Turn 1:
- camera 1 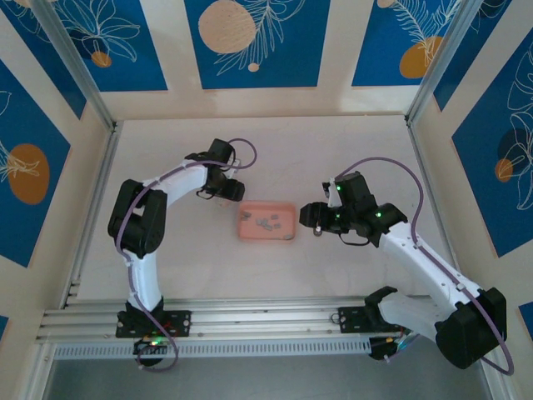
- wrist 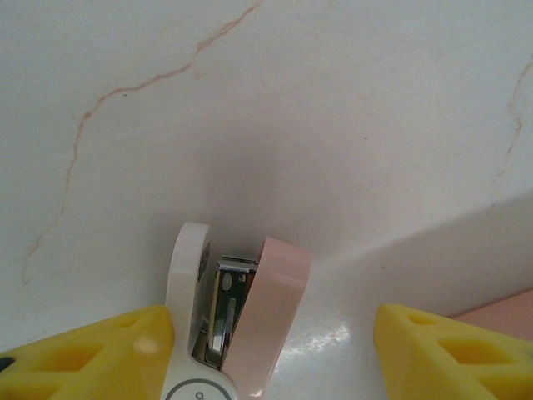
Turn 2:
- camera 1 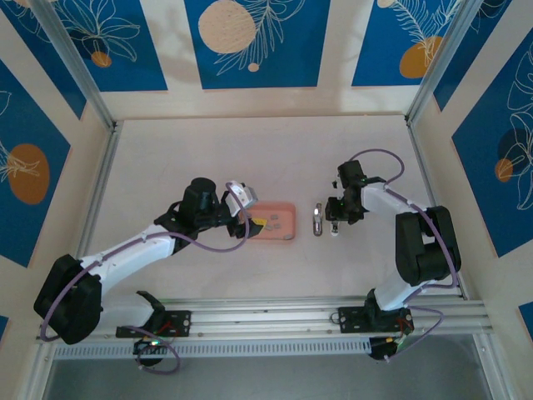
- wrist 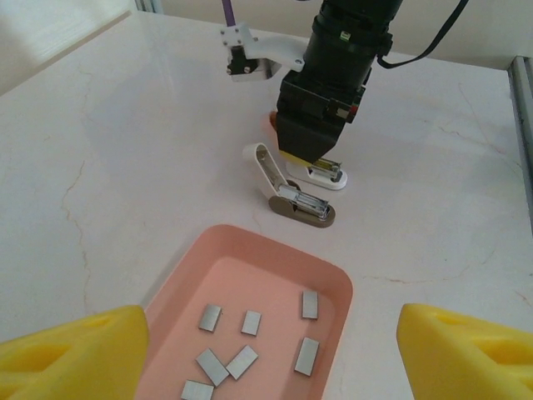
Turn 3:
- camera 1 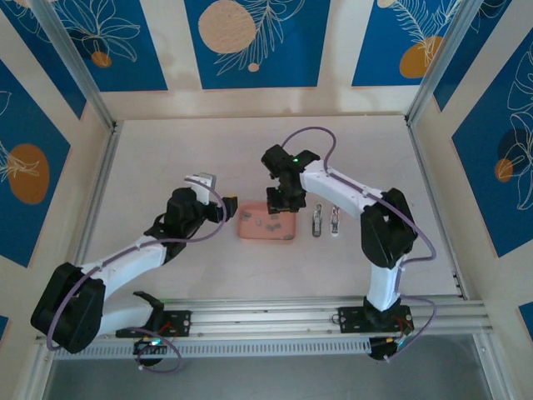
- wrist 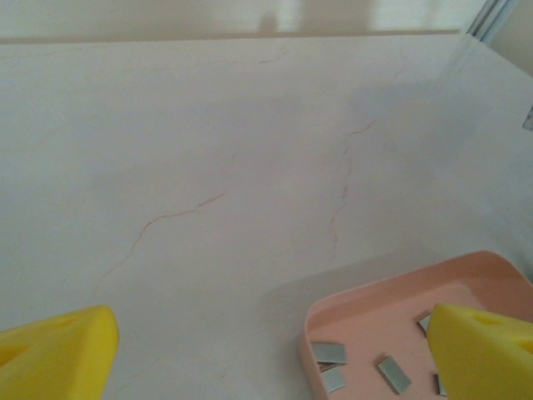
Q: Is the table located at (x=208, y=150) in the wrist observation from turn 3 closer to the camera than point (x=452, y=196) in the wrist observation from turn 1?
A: no
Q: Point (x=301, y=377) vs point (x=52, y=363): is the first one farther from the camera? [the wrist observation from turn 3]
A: yes
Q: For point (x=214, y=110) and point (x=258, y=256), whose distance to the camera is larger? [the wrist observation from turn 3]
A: point (x=214, y=110)
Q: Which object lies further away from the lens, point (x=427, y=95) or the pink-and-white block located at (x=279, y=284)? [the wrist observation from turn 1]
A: point (x=427, y=95)
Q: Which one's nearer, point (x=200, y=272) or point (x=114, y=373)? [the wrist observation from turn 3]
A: point (x=114, y=373)
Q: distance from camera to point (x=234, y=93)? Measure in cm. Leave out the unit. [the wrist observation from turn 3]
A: 40.0
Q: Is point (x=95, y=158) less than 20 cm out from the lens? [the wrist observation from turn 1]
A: yes
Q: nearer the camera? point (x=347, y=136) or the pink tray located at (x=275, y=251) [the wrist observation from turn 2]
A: pink tray located at (x=275, y=251)
